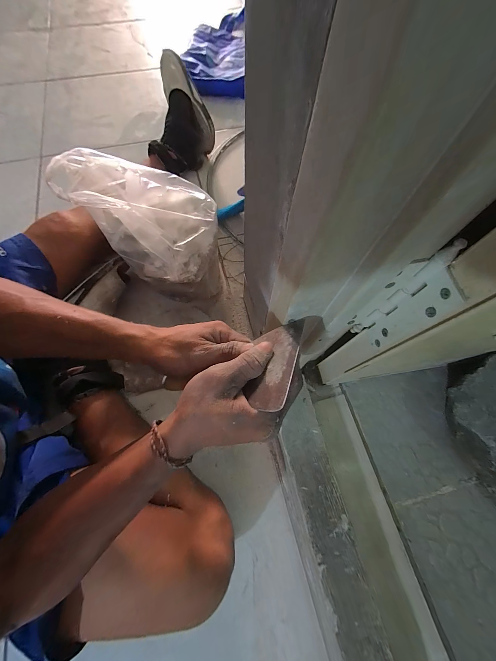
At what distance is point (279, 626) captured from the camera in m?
0.330

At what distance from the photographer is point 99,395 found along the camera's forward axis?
15.57 inches

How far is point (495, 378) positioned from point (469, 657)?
379mm

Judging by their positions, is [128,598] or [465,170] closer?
[465,170]

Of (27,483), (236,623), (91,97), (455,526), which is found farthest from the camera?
(91,97)

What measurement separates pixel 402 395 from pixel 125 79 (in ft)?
4.237

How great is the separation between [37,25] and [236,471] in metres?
1.797

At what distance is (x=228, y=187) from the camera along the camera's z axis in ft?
2.160

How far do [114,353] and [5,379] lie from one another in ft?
0.527

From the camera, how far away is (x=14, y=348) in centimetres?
25.0

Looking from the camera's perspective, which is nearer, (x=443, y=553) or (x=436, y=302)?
(x=436, y=302)

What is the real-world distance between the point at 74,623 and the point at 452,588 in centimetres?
49.4

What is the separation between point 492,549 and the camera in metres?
0.376

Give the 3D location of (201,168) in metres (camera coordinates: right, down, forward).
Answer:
(-0.126, -0.442, 0.670)

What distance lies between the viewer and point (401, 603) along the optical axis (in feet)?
1.105

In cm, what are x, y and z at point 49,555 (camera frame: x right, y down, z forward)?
(-16.0, 18.2, 19.8)

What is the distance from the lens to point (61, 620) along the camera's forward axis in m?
0.251

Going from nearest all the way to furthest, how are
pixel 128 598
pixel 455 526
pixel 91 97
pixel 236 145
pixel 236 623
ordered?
pixel 128 598 → pixel 236 623 → pixel 455 526 → pixel 236 145 → pixel 91 97

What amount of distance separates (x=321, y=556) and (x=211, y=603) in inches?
5.88

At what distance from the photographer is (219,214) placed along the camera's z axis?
56.2 cm

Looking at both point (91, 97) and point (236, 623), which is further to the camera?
point (91, 97)

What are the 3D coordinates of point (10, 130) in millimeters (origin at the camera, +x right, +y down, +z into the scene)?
(-712, -598, 736)

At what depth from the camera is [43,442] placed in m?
0.325
